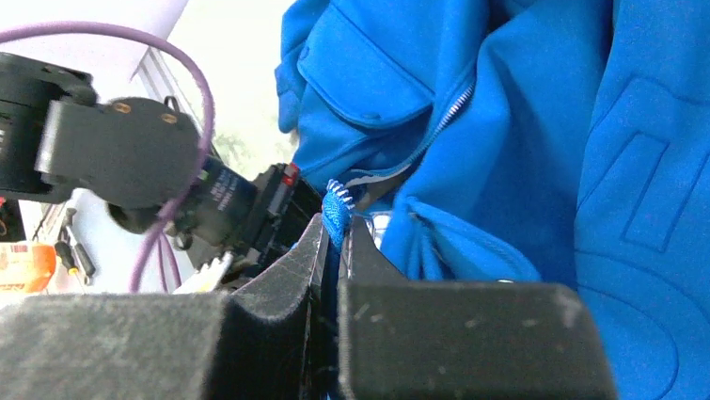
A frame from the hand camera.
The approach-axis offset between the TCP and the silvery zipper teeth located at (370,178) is 15.0 cm.
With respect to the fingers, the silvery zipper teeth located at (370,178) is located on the right.
